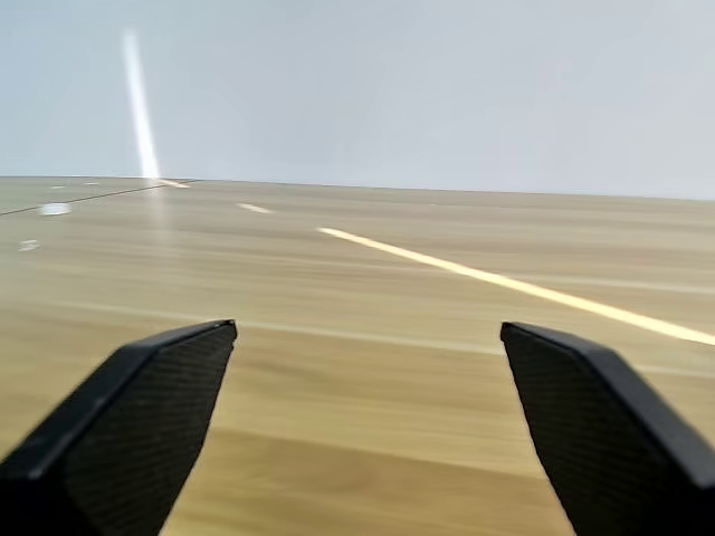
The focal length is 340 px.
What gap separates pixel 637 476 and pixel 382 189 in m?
0.57

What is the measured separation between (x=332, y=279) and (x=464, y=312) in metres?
0.11

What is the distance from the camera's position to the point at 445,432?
14.6 cm

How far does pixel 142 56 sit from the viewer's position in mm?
551

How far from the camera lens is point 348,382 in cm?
17.5

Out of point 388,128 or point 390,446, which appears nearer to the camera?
point 390,446

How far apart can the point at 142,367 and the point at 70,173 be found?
2.796 feet

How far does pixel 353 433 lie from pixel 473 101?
536mm

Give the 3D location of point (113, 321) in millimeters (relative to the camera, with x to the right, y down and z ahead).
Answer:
(-166, 20, 223)

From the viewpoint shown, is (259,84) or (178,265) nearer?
(178,265)

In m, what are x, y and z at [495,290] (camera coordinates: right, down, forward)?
(0.107, 0.000, 0.275)

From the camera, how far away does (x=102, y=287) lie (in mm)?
265

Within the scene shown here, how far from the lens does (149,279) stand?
0.918 feet

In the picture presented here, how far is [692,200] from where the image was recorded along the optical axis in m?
0.54

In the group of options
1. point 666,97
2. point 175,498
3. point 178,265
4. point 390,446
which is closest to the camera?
point 175,498

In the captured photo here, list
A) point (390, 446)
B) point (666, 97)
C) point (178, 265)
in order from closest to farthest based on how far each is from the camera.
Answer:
point (390, 446)
point (178, 265)
point (666, 97)

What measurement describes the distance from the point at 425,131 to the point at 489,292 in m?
0.37

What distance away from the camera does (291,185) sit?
2.012ft

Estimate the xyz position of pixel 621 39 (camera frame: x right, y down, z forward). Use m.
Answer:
(0.355, -0.348, 0.460)

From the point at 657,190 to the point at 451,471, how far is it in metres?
0.65

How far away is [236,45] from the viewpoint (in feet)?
1.72

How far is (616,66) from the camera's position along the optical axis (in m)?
0.47

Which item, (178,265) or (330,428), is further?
(178,265)
